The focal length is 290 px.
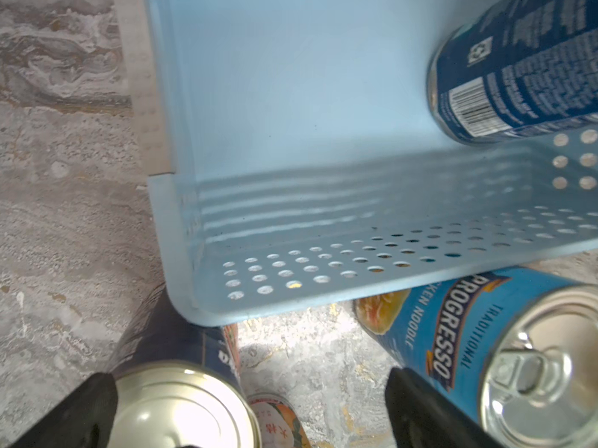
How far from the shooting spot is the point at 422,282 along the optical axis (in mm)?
150

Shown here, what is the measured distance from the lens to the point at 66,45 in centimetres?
15.8

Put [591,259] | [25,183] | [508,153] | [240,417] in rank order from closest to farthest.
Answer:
[240,417] → [25,183] → [508,153] → [591,259]

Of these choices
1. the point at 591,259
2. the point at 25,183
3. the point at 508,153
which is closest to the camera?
the point at 25,183

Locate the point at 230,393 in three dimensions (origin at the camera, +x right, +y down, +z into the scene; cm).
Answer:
(-2.7, 6.1, 10.8)

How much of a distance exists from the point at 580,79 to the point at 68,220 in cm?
28.4

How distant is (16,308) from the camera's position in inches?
6.55

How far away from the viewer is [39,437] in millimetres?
54

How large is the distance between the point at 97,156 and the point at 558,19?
252 millimetres

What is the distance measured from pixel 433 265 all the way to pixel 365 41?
15.2 cm

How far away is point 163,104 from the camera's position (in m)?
0.112

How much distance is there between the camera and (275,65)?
194 millimetres

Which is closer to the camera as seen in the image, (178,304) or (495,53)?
(178,304)

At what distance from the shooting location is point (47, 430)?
0.056m

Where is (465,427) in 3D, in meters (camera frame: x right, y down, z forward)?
(0.039, 0.046, 0.078)

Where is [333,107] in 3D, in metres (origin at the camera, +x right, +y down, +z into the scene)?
(0.023, -0.078, 0.210)

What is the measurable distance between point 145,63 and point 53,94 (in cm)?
11.2

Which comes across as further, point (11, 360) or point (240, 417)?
point (11, 360)

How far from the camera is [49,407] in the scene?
7.10 inches

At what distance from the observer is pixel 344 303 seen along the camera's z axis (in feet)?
0.778

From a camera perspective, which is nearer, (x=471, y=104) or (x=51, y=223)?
(x=51, y=223)

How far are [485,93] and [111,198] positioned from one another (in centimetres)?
24.1

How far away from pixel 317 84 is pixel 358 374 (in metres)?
0.215
